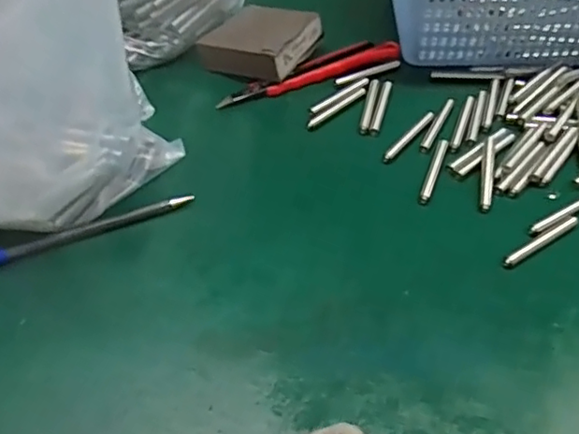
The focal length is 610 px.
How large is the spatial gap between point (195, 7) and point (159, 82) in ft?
0.228

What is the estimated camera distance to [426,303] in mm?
354

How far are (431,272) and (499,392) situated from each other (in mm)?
84

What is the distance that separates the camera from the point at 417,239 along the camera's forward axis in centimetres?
38.6

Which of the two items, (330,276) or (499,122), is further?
(499,122)

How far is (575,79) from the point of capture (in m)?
0.456

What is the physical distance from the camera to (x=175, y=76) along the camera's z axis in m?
0.524

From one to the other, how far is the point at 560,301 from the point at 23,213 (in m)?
0.328

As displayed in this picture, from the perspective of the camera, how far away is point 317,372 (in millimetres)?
328

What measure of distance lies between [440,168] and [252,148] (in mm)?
138

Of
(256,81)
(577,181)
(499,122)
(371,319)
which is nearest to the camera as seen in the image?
(371,319)

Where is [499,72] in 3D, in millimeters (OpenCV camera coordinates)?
(168, -116, 480)

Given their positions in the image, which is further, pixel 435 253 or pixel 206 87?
pixel 206 87

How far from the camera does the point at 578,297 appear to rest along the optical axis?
347 mm

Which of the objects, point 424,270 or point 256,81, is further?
point 256,81

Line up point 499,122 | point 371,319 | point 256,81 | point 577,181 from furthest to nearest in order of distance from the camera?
point 256,81, point 499,122, point 577,181, point 371,319

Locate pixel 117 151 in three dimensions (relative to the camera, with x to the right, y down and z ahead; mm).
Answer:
(-110, -42, 395)

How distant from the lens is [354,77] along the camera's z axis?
491 millimetres

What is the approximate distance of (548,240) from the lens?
0.368m

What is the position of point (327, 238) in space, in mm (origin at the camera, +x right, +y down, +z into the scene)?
(25, 13, 390)

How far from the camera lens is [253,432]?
305mm

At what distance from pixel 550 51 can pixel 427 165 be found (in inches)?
6.05

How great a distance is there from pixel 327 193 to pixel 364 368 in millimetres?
132
